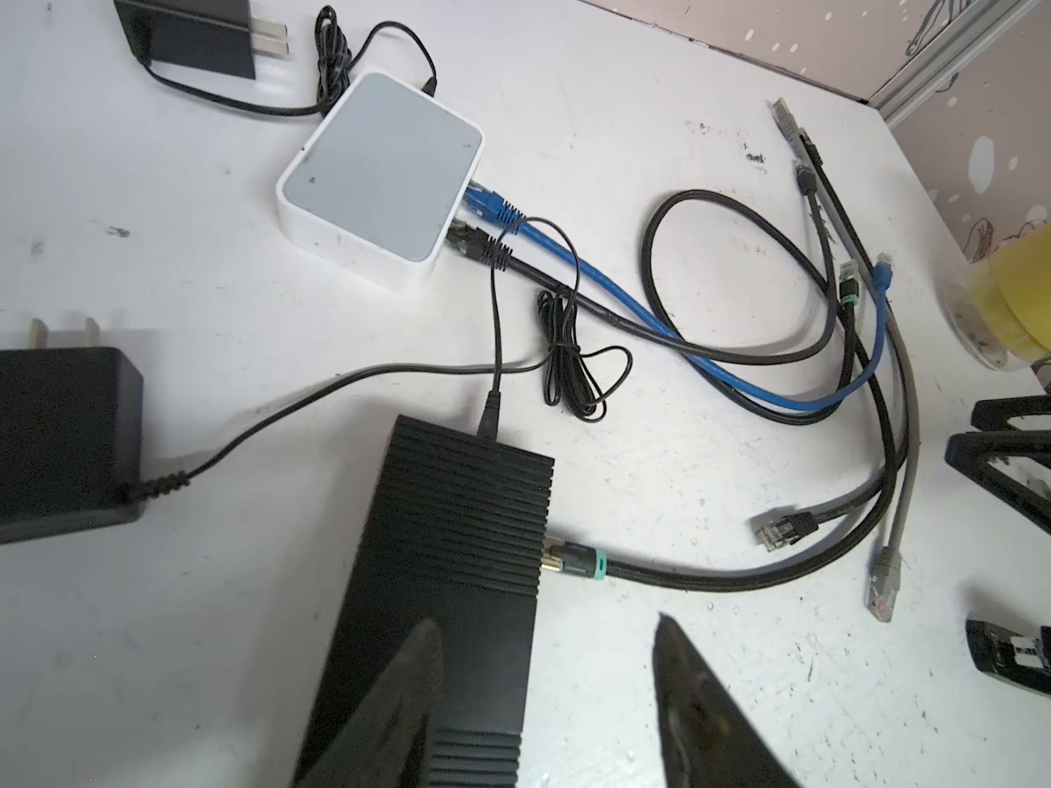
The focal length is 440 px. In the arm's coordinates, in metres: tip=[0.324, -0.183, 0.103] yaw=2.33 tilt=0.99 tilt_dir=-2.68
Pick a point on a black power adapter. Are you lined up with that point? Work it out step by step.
Black power adapter: pixel (41, 466)
Going straight down, the gripper lands at: (460, 635)
Error right in the image: about -0.121 m
Error up in the image: about 0.041 m
Image right, in the arm's axes = (cos(yaw), sin(yaw)) = (cos(2.33), sin(2.33)) = (-0.688, 0.725)
Image up, in the arm's axes = (-sin(yaw), cos(yaw)) = (-0.725, -0.688)
Move = error right * image right + error up * image up = -0.121 * (-0.688, 0.725) + 0.041 * (-0.725, -0.688) = (0.054, -0.116) m
Target = tip + move = (0.324, -0.183) + (0.054, -0.116) = (0.378, -0.299) m
Distance to move = sqrt(0.054^2 + (-0.116)^2) = 0.128 m
Lined up (within 0.02 m)? 0.128 >= 0.02, so no
